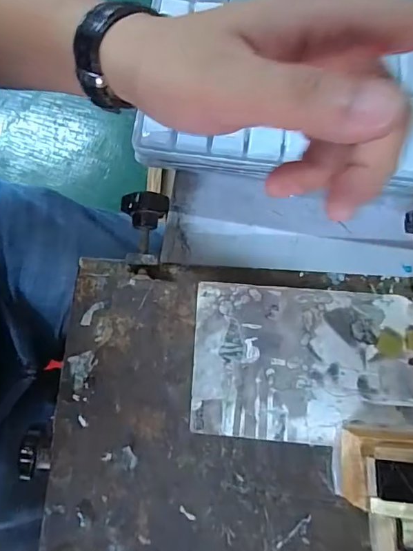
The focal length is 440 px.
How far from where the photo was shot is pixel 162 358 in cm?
31.6

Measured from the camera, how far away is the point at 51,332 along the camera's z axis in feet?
1.420

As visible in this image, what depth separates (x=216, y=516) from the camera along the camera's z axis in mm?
308

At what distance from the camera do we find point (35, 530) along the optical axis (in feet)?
1.298

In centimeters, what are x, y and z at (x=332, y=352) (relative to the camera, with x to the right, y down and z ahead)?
(8.3, 4.7, 32.2)

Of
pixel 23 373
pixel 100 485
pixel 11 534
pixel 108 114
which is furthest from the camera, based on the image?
pixel 108 114

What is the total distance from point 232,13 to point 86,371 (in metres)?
0.244

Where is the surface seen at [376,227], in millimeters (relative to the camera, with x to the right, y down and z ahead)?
(152, -48, 415)

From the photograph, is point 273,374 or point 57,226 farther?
point 57,226

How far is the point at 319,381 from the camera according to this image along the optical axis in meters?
0.319

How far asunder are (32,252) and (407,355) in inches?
12.61

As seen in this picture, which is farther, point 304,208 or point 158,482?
point 304,208

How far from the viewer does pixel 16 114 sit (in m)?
1.041

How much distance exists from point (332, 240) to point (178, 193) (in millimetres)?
148

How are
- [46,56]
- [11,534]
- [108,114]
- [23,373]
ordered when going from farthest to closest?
[108,114], [23,373], [11,534], [46,56]

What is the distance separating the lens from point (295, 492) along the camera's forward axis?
31.2 centimetres

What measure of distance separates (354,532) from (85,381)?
0.190m

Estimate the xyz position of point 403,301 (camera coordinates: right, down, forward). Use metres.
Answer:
(0.133, 0.013, 0.326)

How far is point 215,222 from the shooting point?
15.96 inches

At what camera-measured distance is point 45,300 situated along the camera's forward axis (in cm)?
42.3

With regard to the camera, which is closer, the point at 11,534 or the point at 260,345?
the point at 260,345

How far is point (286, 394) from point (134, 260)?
0.142 metres

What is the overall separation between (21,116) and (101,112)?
0.687ft
